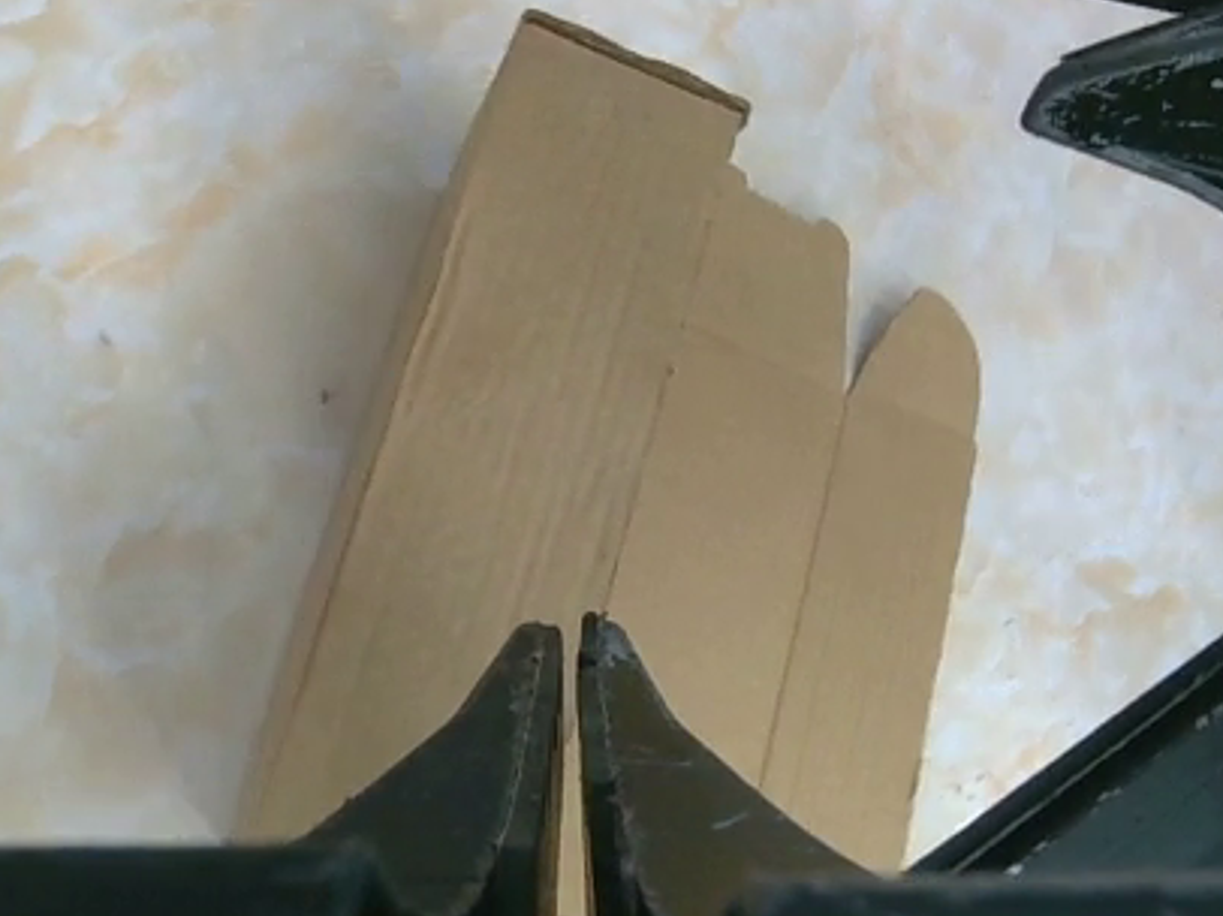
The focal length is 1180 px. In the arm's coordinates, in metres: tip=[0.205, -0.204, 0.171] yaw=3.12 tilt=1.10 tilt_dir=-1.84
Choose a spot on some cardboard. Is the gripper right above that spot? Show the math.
Cardboard: at (616, 423)
Where the gripper would land: (412, 666)
Gap right in the image: about 0.038 m
Gap up in the image: about 0.047 m
Image right, in the arm's axes = (cos(yaw), sin(yaw)) = (cos(3.12), sin(3.12)) = (-1.000, 0.022)
Image up, in the arm's axes = (-sin(yaw), cos(yaw)) = (-0.022, -1.000)
Move = gap right * image right + gap up * image up = 0.038 * (-1.000, 0.022) + 0.047 * (-0.022, -1.000) = (-0.039, -0.046) m
Target = tip + move = (0.205, -0.204) + (-0.039, -0.046) = (0.166, -0.250) m
Distance to move = sqrt((-0.039)^2 + (-0.046)^2) = 0.060 m
Lined up (within 0.02 m)? 0.060 >= 0.02, so no
